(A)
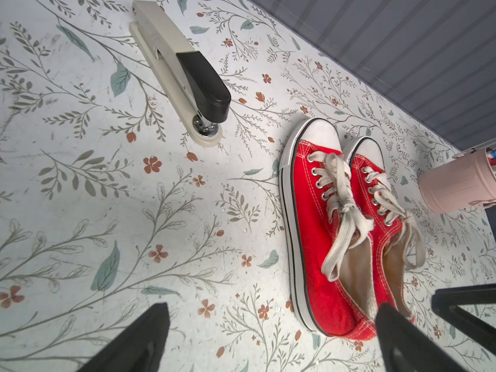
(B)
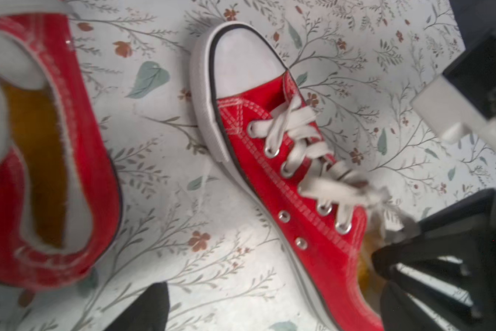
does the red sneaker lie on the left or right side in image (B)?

left

